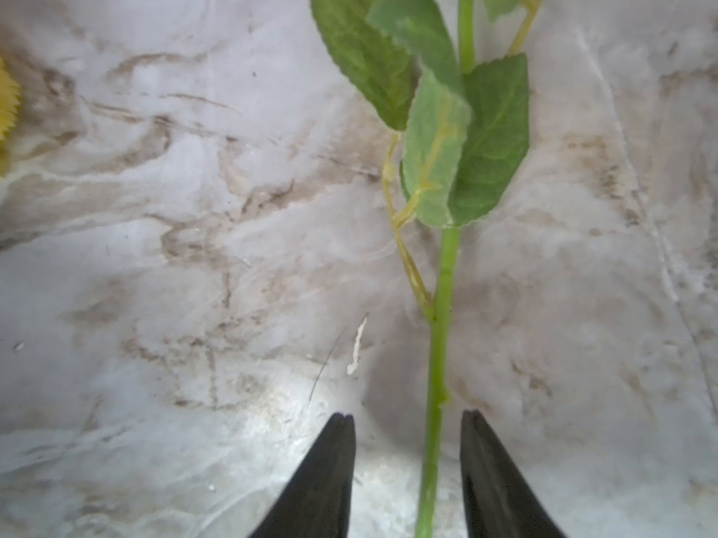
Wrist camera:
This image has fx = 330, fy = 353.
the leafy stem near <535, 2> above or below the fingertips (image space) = above
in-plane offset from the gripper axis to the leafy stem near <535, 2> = right 3.9 centimeters, up 10.3 centimeters
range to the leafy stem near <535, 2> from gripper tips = 12.7 centimeters
